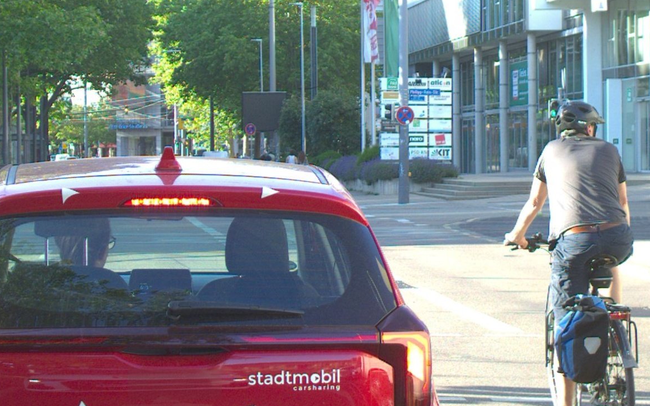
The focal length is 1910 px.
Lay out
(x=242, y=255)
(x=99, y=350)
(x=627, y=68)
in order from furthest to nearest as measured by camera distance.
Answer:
(x=627, y=68) > (x=242, y=255) > (x=99, y=350)

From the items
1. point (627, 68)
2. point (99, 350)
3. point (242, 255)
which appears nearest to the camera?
point (99, 350)

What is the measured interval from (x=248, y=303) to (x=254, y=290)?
0.41ft

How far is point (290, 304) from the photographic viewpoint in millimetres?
5203

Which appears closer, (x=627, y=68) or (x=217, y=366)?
(x=217, y=366)

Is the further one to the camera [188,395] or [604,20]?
[604,20]

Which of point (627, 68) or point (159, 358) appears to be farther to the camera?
point (627, 68)

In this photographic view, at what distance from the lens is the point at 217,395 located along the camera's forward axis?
5104 mm

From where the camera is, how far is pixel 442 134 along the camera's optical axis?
68895 millimetres

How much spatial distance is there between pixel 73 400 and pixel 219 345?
0.42 metres

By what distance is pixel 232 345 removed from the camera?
5091 millimetres

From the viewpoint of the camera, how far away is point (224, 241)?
5350mm

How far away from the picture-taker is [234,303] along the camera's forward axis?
5211 millimetres

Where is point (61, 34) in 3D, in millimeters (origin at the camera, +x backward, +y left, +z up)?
(-64540, 8954, 5686)

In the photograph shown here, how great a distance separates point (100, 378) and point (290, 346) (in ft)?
1.68

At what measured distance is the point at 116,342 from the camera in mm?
5103

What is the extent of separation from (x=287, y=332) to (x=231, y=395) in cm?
22

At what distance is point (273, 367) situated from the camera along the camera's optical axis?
510cm

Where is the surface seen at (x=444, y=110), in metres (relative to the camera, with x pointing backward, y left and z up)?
(-68.92, -4.28, 3.33)

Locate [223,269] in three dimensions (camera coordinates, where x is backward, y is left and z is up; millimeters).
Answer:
(-5339, 284, -183)

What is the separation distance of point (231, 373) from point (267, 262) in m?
0.36

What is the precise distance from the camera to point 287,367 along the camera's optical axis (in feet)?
16.7

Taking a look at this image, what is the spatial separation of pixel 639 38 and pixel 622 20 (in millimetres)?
945
